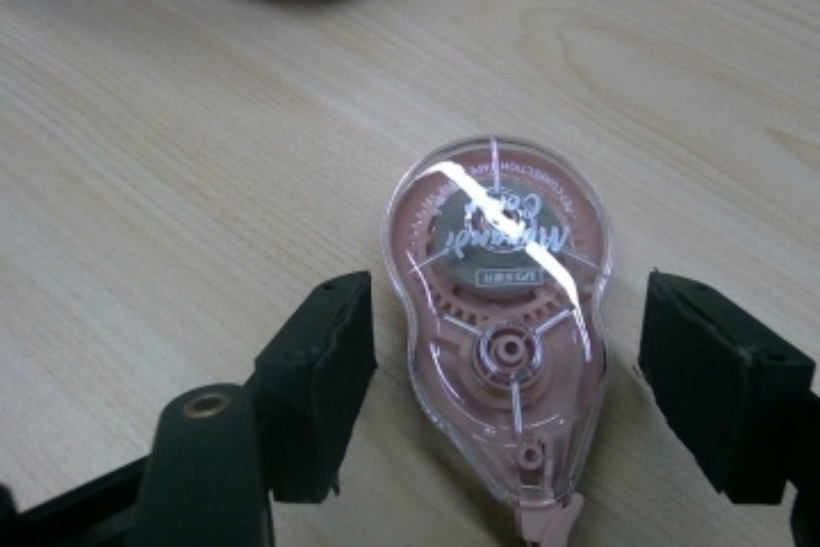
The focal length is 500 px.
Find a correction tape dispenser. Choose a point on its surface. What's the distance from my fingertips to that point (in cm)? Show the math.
Where the fingertips would meet: at (505, 302), depth ≈ 11.2 cm
Correction tape dispenser: at (499, 317), depth ≈ 8.7 cm
Ahead = object depth - fingertip depth = 8.7 - 11.2 = -2.5 cm
Right of the fingertips ≈ -0.3 cm
Down from the fingertips ≈ 0.1 cm
Straight-line distance = √(ahead² + right² + down²) = √((-2.5)² + (-0.3)² + 0.1²) = 2.5 cm
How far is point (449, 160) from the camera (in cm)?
9.8
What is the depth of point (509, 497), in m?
0.077
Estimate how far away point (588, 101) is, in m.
0.146
